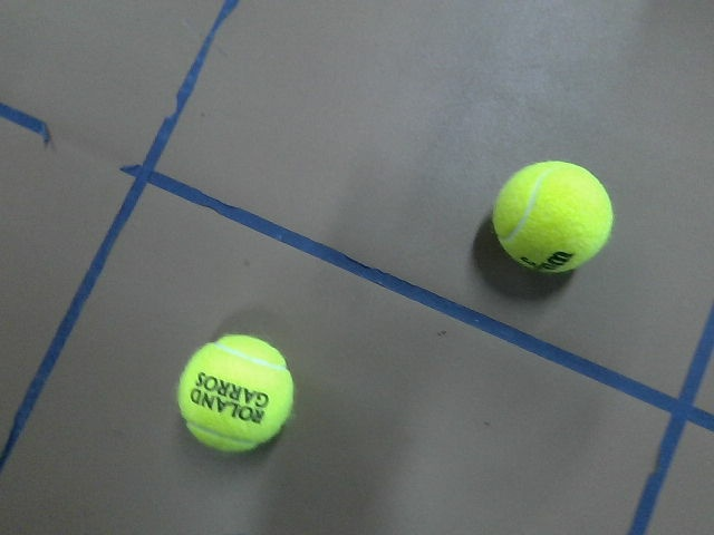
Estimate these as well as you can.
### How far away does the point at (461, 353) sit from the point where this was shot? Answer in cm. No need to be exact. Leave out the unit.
35

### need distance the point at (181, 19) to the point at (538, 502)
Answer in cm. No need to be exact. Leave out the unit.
43

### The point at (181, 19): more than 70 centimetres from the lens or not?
No.

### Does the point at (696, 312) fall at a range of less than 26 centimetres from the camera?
No.

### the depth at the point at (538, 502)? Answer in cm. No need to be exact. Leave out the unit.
33

